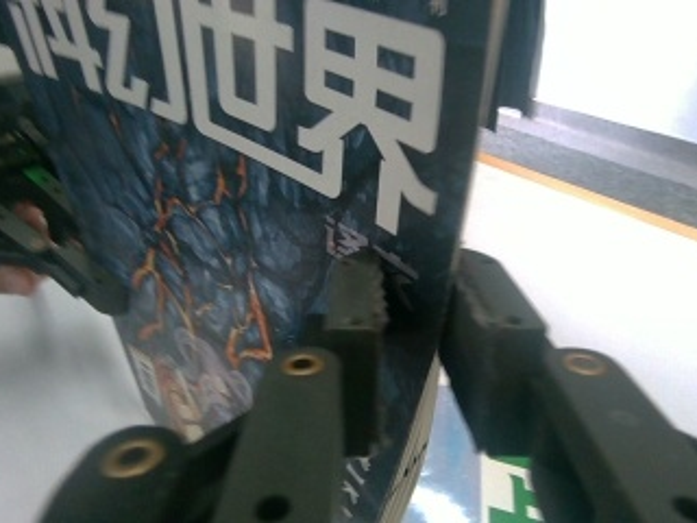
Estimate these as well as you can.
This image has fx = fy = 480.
What is the distance between point (173, 96) and point (75, 412), measured point to point (cm)? Leave out the unit.
Answer:
28.2
From this vantage point, how far off is point (179, 266) (cm)? Leave out the unit.
Answer:
18.7
i need the depth for point (75, 412)
Answer in cm. Leave out the unit.
Answer:
33.0
Estimate depth: point (541, 55). Answer in cm. Leave out the unit.
Answer:
170.6
Compute the depth of point (578, 310) in camera coordinates. Answer in cm. Leave out the unit.
Answer:
33.2
Please report the distance between the lens and point (51, 197). Answer in cm. Leave out the unit.
Answer:
25.8
Q: distance between point (279, 343) and point (179, 266) (cm)? Leave out the unit.
Answer:
5.4
